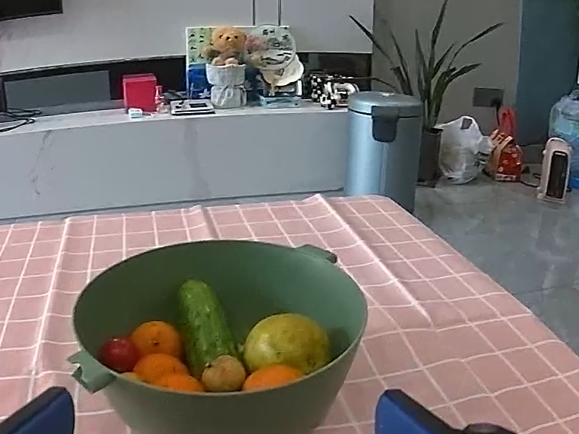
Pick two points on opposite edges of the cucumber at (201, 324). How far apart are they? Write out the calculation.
True size ≈ 3.2 cm
Opposite edges: (182, 332), (224, 316)
Size in pixels = √((224 - 182)² + (332 - 316)²) = 45 px
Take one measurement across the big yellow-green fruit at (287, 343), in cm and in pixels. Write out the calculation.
True size ≈ 5.7 cm
Opposite edges: (245, 341), (329, 345)
Size in pixels = √((329 - 245)² + (345 - 341)²) = 84 px
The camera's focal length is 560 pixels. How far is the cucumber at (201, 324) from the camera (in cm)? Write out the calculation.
Depth = focal length × true size / size in pixels = 560 × 3.2 / 45 = 39.8 cm
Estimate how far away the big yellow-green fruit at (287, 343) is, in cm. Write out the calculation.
Depth = focal length × true size / size in pixels = 560 × 5.7 / 84 = 38.0 cm
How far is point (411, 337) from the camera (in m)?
0.45
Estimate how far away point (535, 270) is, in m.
1.43
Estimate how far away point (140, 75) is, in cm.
194.2
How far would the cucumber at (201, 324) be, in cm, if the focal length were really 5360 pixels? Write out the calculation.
Depth = focal length × true size / size in pixels = 5360 × 3.2 / 45 = 381.2 cm
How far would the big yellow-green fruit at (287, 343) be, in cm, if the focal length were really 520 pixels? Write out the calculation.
Depth = focal length × true size / size in pixels = 520 × 5.7 / 84 = 35.3 cm
